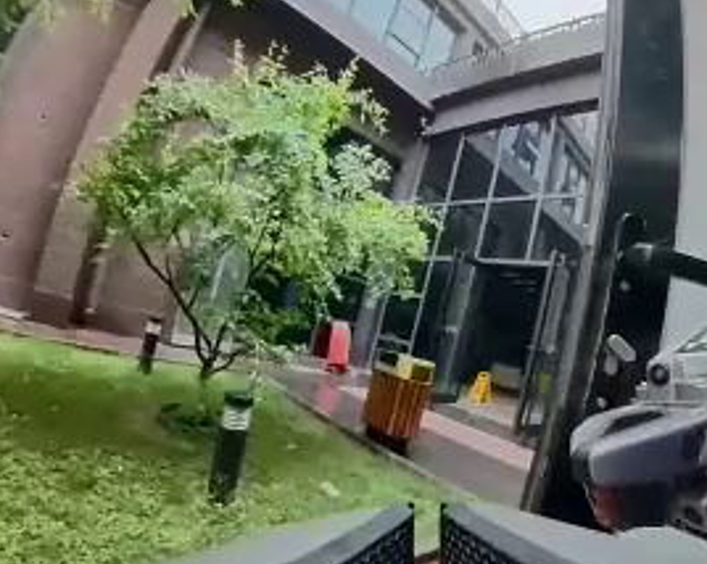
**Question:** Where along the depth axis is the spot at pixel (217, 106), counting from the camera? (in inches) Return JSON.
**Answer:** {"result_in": 103.0}

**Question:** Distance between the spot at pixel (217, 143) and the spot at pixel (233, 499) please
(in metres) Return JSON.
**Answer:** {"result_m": 2.071}

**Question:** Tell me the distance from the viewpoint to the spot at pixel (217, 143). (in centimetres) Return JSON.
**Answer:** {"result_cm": 249.6}

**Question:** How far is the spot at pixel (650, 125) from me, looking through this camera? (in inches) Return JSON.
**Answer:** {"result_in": 13.9}

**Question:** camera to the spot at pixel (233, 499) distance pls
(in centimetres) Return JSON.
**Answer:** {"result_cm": 171.6}

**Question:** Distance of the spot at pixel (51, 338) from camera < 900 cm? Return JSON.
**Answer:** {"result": true}

